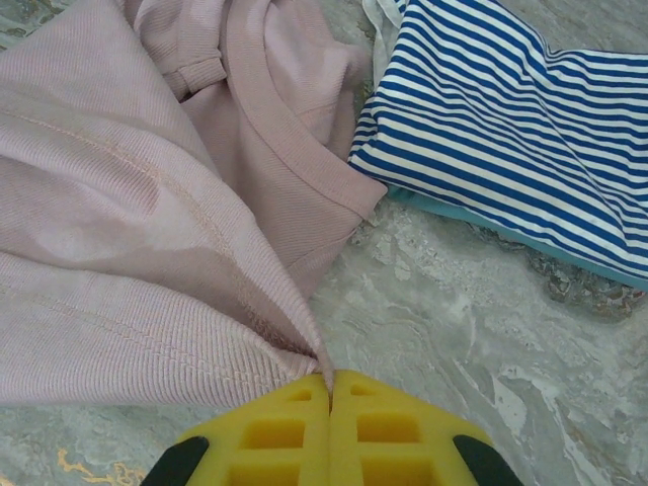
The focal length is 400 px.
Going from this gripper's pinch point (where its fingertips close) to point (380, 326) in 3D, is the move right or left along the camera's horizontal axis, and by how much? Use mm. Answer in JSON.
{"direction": "right", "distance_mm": 33}

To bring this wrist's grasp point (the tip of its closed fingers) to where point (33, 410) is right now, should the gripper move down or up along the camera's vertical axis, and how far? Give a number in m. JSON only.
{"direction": "down", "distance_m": 0.045}

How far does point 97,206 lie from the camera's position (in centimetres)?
17.6

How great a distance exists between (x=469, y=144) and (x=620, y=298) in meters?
0.179

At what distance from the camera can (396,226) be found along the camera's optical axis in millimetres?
267

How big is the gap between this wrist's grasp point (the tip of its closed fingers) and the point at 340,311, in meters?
0.147

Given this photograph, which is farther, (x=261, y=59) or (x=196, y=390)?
(x=261, y=59)

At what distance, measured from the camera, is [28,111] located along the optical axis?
0.186m

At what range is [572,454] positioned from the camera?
0.251 metres

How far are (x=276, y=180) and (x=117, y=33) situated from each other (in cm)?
11.6

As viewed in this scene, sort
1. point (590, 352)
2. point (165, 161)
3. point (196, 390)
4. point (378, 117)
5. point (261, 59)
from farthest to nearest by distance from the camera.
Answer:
point (590, 352)
point (261, 59)
point (378, 117)
point (165, 161)
point (196, 390)

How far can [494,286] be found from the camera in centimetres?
27.2

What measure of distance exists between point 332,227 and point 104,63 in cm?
15.1

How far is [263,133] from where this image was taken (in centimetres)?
23.6

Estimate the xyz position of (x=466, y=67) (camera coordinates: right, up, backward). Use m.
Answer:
(0.095, 0.119, -0.264)

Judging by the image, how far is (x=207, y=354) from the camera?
4.64 inches

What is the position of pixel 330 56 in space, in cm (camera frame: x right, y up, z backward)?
(0.3, 12.7, -26.6)

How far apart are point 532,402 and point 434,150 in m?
0.174

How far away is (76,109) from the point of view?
0.195 m

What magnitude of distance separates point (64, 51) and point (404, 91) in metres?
0.191

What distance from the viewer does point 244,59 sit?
0.822 ft

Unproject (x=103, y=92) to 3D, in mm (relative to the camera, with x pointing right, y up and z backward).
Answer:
(-113, 77, -200)

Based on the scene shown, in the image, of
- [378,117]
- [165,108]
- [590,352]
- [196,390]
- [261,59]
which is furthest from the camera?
[590,352]

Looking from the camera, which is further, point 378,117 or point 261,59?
point 261,59

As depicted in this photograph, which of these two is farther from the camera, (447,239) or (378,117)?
(447,239)

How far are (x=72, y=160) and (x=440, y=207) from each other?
0.208 m

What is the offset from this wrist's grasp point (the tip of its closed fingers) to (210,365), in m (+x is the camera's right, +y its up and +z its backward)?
(-0.035, -0.001, -0.023)
